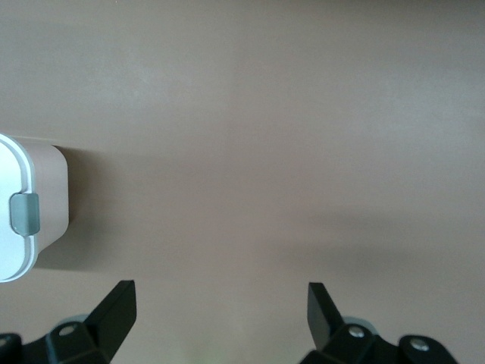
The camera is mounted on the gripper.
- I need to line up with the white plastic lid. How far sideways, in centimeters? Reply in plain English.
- The lateral shift required before the jaws line up with the white plastic lid is 32.0 centimetres left.
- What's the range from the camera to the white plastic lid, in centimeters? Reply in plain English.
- The distance from the camera to the white plastic lid comes out to 43.0 centimetres.
